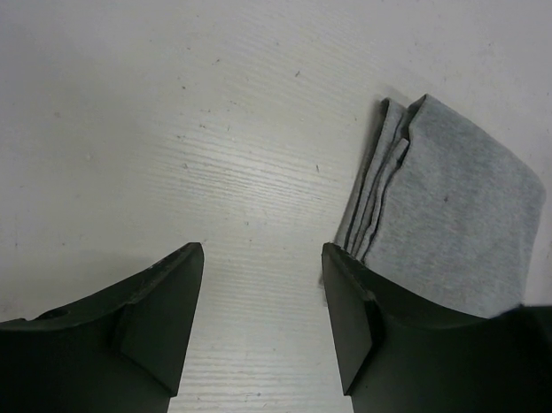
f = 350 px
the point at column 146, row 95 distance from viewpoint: 0.191 m.
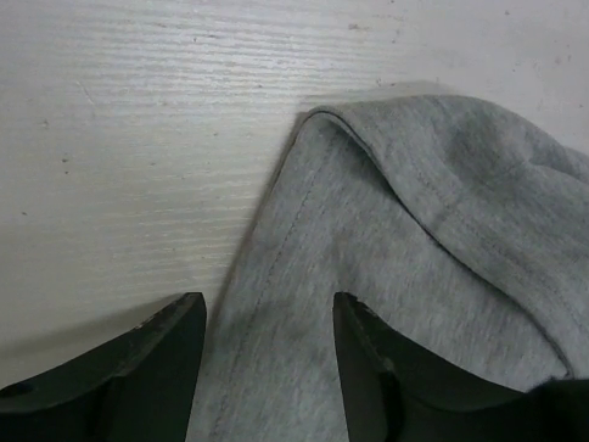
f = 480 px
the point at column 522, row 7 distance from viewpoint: 0.204 m.
